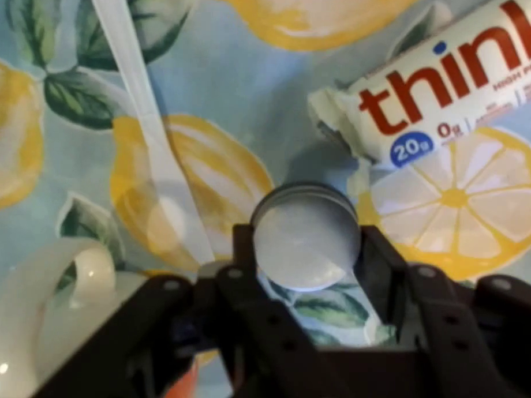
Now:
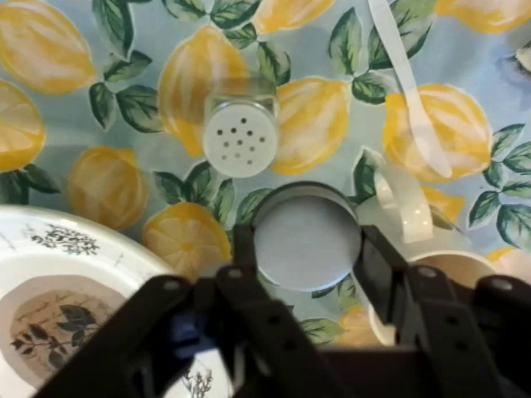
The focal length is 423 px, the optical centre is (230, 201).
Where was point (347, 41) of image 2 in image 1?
[33, 4]
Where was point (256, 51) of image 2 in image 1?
out of view
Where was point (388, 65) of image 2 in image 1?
[112, 66]
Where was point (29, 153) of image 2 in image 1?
out of view
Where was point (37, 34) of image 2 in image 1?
out of view
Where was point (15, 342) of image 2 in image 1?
out of view
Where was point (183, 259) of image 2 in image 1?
out of view
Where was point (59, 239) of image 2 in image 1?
out of view
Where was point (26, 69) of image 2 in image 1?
out of view
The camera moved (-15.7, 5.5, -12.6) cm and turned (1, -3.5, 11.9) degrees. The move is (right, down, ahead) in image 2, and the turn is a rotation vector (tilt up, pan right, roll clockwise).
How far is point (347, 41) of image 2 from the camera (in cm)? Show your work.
Same point in image 1: (33, 4)
Lens distortion: small
With the camera's turn undone = (33, 4) rotated by (-1, 3.5, -11.9) degrees = (31, 59)
Parallax in x = 31 - 347 = -316 px
Pixels from centre = 31 - 230 = -199 px
Depth = (focal length * move right - pixels from centre * move ahead) / parallax = (423 * (-15.7) - (-199) * (-12.6)) / (-316) = (-6641.1 - 2507.4) / (-316) = -9148.5 / (-316) = 29.0 cm
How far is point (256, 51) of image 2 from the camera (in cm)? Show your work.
Same point in image 1: out of view, so can't triangulate
Depth by eye: about 30.0 cm
